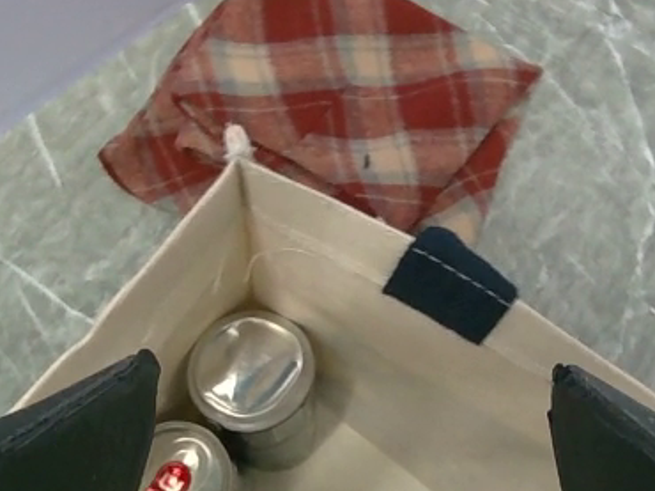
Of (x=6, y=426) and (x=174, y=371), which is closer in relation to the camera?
(x=6, y=426)

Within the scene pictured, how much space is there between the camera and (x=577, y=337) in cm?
47.3

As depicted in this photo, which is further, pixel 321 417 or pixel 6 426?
pixel 321 417

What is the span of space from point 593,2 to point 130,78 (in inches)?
15.30

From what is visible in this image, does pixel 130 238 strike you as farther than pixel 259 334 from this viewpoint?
Yes

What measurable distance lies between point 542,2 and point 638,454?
0.567 metres

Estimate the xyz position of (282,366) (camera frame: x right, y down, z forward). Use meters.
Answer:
(-0.020, 0.054, 0.309)

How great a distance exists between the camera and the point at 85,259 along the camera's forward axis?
48.4 cm

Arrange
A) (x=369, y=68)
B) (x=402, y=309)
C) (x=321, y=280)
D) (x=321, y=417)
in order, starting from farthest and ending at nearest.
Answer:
(x=369, y=68), (x=321, y=417), (x=321, y=280), (x=402, y=309)

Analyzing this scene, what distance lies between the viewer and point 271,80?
0.503 meters

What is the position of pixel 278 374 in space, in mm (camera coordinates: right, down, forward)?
(-21, 57, 307)

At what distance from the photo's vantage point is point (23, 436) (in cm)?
9.9

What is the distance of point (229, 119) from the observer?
1.599ft

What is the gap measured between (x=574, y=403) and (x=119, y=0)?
0.486 metres

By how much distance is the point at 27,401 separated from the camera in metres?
0.192

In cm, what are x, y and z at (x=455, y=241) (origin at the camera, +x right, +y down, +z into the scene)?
(4.0, -0.1, 21.4)

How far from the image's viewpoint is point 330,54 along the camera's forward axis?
51.9cm

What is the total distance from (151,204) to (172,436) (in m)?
0.225

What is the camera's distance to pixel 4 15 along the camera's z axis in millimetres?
459

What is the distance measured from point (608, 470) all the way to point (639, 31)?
57.0 centimetres

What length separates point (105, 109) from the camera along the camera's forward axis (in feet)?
1.743

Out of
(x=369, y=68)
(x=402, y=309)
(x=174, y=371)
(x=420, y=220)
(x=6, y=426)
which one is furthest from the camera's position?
(x=369, y=68)

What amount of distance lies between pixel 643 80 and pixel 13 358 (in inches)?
20.39
